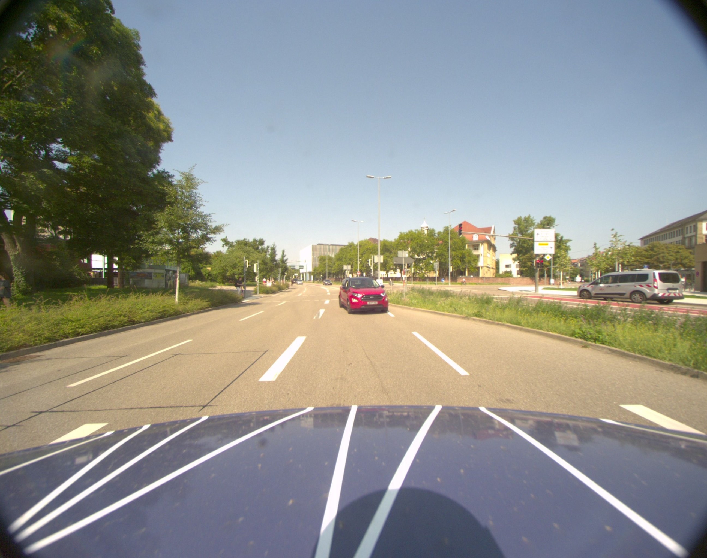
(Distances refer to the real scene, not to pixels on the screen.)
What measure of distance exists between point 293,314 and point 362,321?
4212mm

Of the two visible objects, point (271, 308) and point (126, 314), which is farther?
point (271, 308)

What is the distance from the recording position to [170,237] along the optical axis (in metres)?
11.3

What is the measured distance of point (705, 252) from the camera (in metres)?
22.8

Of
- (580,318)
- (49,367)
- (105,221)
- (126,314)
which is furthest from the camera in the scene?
(105,221)

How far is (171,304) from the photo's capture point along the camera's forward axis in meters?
11.2

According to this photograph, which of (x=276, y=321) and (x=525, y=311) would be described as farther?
(x=276, y=321)

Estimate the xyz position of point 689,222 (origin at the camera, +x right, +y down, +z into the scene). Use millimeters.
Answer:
(103707, -18340, 76847)

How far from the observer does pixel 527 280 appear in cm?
7455

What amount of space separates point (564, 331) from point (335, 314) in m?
8.22

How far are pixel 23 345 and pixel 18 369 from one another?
87 cm

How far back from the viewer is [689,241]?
77.8m

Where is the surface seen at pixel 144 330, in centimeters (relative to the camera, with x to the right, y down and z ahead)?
(-744, 174, 879)

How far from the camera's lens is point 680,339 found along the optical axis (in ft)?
15.2

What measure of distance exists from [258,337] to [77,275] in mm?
30848

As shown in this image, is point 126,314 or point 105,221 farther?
point 105,221

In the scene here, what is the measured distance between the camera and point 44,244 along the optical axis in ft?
67.3

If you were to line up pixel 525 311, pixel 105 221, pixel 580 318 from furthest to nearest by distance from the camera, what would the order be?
pixel 105 221, pixel 525 311, pixel 580 318

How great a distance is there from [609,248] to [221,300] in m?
32.4

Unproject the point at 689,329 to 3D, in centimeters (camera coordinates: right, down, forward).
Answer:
(619, 89, 459)

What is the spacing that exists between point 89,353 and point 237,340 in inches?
131

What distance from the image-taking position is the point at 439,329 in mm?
7987

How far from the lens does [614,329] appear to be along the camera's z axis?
5892mm
